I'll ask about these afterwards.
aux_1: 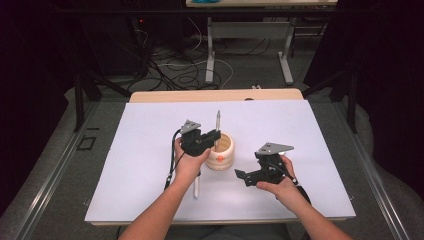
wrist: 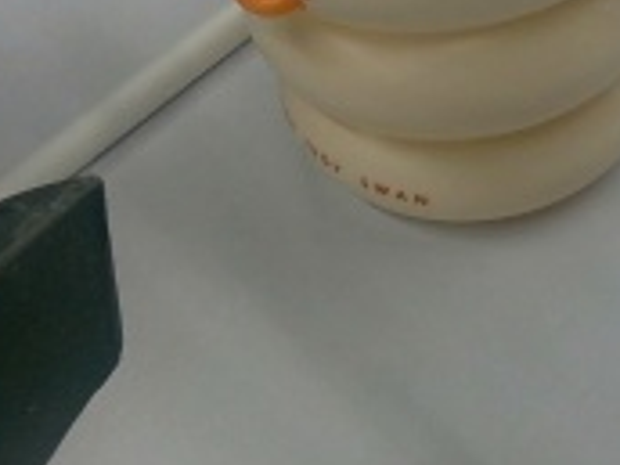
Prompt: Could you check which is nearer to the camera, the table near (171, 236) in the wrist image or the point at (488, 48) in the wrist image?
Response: Closer: the point at (488, 48) in the wrist image

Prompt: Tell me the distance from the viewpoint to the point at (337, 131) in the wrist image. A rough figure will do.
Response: The depth is 7 inches.

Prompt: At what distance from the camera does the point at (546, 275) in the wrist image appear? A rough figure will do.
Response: That's 7 inches.

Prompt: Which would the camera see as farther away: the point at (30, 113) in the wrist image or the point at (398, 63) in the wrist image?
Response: The point at (30, 113) in the wrist image.

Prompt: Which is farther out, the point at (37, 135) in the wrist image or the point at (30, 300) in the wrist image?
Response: The point at (37, 135) in the wrist image, I'd say.

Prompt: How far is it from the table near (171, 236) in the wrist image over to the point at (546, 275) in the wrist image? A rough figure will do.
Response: I get 4 inches.

